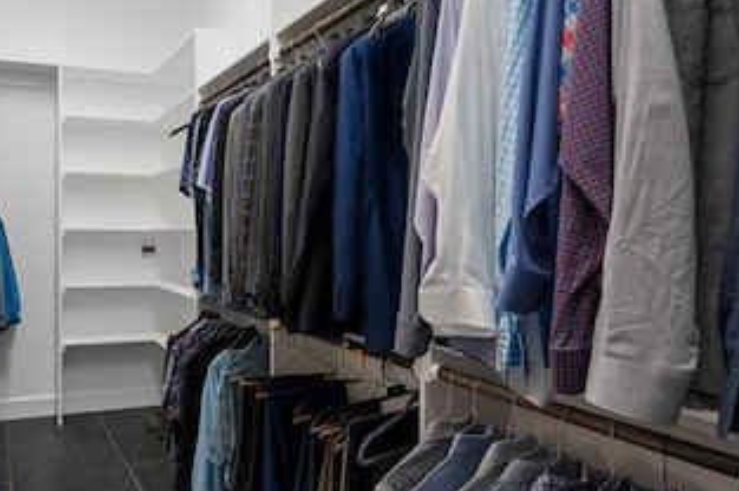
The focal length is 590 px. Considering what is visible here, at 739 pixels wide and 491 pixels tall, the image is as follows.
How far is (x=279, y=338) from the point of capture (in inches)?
91.4

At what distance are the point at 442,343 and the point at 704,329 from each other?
50 cm

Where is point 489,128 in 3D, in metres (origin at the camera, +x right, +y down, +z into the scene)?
(0.19, -0.20, 1.10)

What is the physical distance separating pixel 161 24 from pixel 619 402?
4048 mm

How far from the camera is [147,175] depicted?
3869mm

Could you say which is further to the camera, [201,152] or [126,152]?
[126,152]

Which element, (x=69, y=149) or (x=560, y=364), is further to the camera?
(x=69, y=149)

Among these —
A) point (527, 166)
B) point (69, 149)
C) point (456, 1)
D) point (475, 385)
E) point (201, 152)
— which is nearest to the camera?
point (527, 166)

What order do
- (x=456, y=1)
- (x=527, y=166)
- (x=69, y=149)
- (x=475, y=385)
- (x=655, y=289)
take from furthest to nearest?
(x=69, y=149) > (x=475, y=385) > (x=456, y=1) > (x=527, y=166) > (x=655, y=289)

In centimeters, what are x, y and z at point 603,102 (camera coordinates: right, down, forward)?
(30, -20, 92)

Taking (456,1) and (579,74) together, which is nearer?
(579,74)

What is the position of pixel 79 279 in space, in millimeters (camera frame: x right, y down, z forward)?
(-1959, 235, 3655)

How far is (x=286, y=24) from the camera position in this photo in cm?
207

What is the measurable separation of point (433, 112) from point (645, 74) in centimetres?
39

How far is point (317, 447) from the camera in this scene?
1842 millimetres

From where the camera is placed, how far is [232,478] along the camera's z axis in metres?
2.13

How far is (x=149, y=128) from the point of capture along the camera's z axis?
13.0 ft

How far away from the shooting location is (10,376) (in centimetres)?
349

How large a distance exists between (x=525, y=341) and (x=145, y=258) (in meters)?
3.44

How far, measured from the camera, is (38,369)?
3.59 meters

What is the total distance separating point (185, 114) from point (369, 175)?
8.18 feet

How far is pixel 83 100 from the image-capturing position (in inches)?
148

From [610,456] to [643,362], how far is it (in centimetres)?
63
